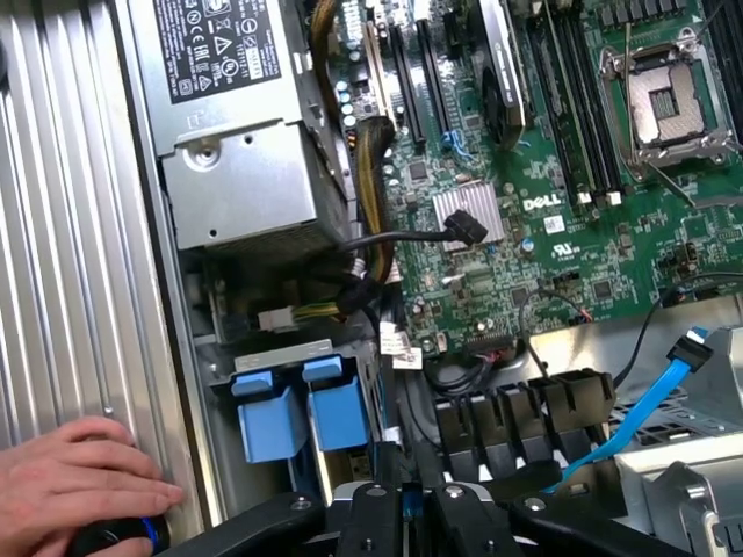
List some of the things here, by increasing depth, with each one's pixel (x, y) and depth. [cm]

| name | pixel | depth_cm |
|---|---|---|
| metal power supply | [244, 136] | 20.1 |
| black power cable | [389, 236] | 25.8 |
| black power cable | [451, 388] | 32.1 |
| black power cable | [720, 279] | 32.4 |
| silver heatsink | [478, 200] | 32.9 |
| black memory slot | [594, 130] | 33.0 |
| green motherboard | [614, 258] | 33.1 |
| metal CPU socket | [670, 91] | 33.2 |
| black memory slot | [535, 35] | 33.2 |
| black memory slot | [397, 44] | 34.1 |
| black memory slot | [430, 57] | 34.1 |

